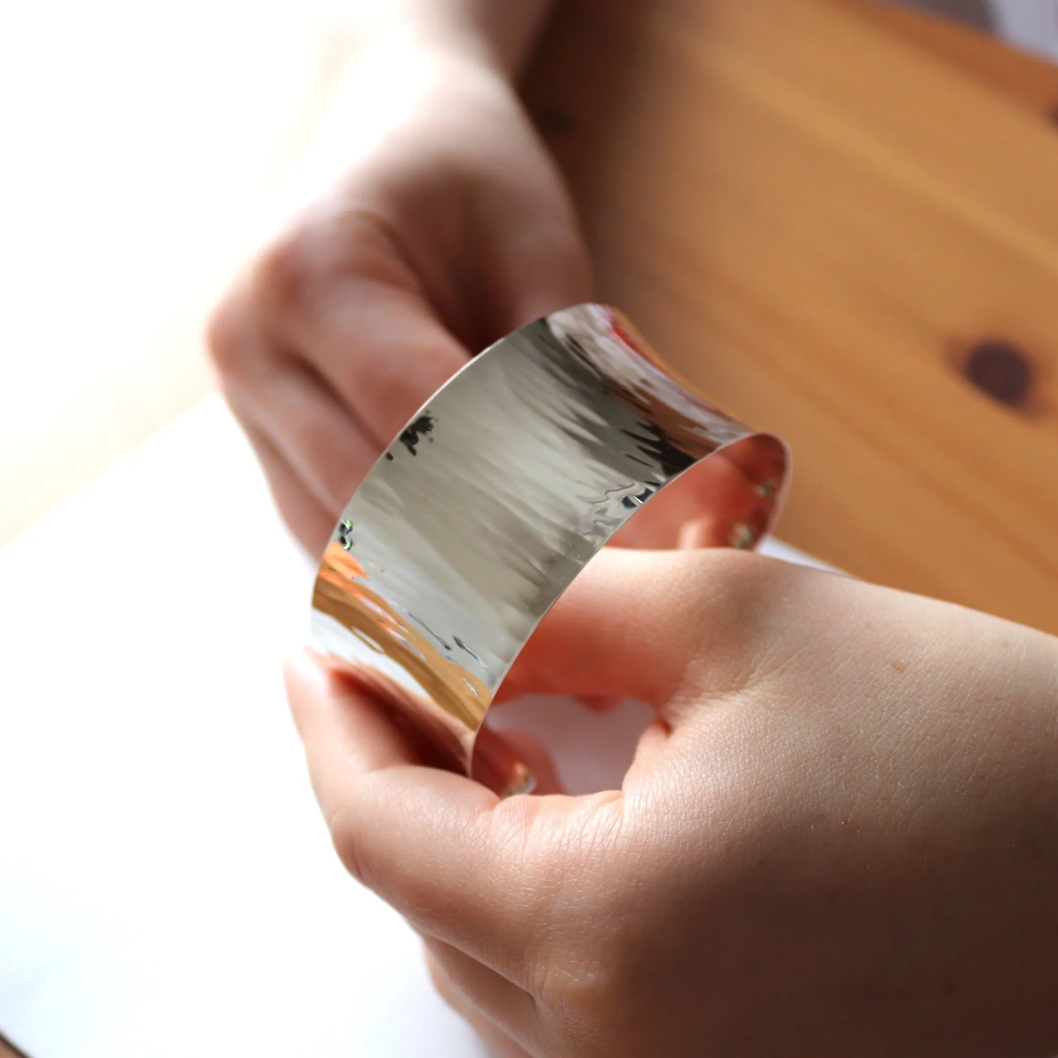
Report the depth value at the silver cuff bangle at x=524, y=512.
8.6 inches
